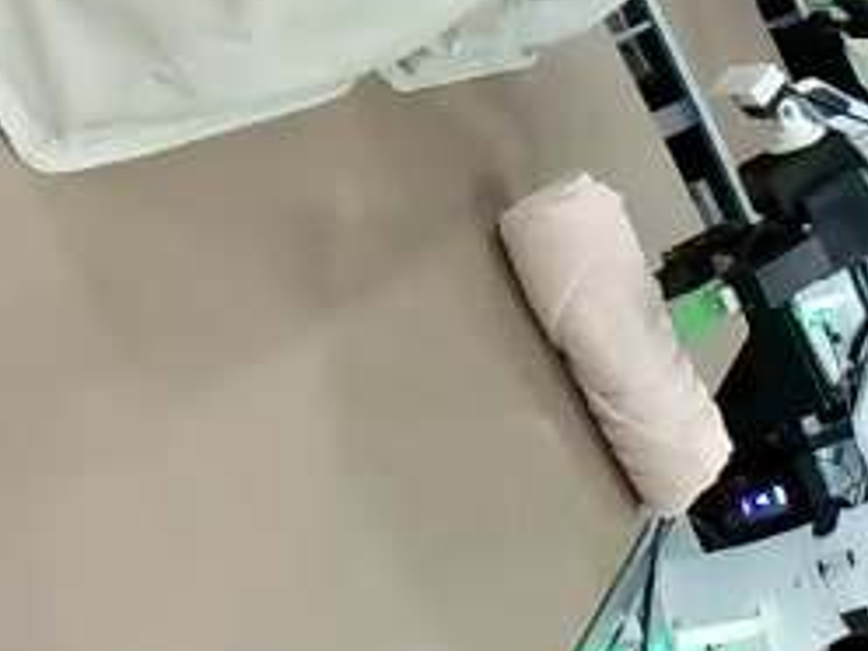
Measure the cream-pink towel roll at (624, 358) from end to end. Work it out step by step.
Real size ≈ 21.2 cm
Edges: (546, 191), (691, 501)
Size in the image = √((691 - 546)² + (501 - 191)²) = 342 px
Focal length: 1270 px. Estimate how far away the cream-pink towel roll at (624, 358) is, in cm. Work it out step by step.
Depth = focal length × real size / size in the image = 1270 × 21.2 / 342 = 78.7 cm
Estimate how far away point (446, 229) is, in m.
0.712
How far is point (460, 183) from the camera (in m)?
0.755
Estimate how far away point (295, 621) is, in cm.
47.1
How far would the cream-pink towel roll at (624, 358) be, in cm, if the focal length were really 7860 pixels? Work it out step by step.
Depth = focal length × real size / size in the image = 7860 × 21.2 / 342 = 487.2 cm
